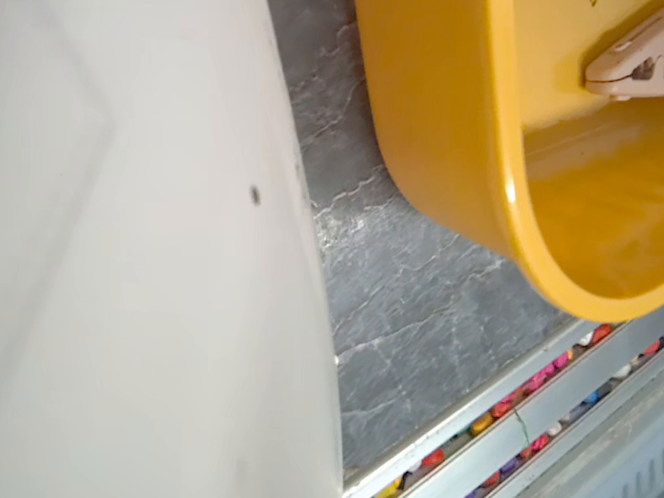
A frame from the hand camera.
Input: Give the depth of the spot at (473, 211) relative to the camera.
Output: The depth is 4.9 inches.
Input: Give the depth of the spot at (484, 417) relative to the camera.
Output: The depth is 9.1 inches.
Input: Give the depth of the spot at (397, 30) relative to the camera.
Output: The depth is 5.0 inches.
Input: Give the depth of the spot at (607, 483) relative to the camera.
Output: The depth is 11.0 inches.
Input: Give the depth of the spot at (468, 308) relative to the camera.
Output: The depth is 8.0 inches.
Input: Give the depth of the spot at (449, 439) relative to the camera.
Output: The depth is 8.7 inches.
